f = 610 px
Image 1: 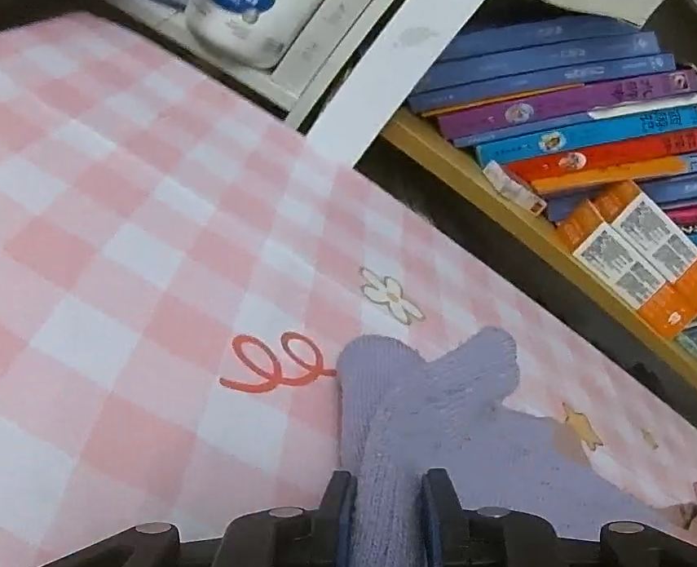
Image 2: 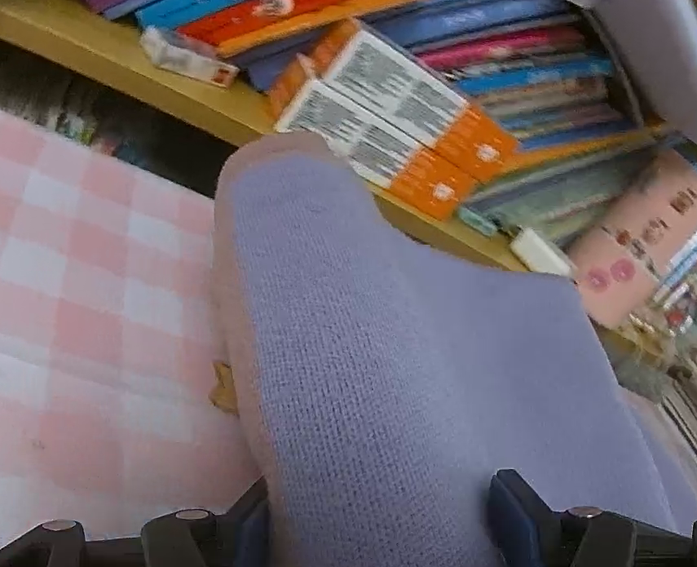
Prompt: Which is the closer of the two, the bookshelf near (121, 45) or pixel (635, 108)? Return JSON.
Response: {"result": "bookshelf near (121, 45)"}

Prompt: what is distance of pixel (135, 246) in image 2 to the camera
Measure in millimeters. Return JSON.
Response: {"result_mm": 257}

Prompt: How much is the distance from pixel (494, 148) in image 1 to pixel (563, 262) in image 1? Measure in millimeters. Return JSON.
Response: {"result_mm": 111}

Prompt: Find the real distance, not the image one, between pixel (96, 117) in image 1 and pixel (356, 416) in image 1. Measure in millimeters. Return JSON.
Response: {"result_mm": 177}

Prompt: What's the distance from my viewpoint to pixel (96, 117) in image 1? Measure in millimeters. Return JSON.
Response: {"result_mm": 254}

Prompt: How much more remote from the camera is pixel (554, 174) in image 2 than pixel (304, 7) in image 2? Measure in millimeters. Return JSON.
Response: {"result_mm": 127}

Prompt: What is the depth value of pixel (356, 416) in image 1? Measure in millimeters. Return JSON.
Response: {"result_mm": 197}

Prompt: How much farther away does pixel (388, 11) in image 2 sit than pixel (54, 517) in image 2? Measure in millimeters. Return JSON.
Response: {"result_mm": 242}

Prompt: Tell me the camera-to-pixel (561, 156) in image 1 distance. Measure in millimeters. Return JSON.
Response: {"result_mm": 490}

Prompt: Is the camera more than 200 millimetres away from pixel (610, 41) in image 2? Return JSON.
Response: {"result": true}

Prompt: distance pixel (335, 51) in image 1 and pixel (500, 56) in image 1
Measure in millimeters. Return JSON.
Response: {"result_mm": 135}

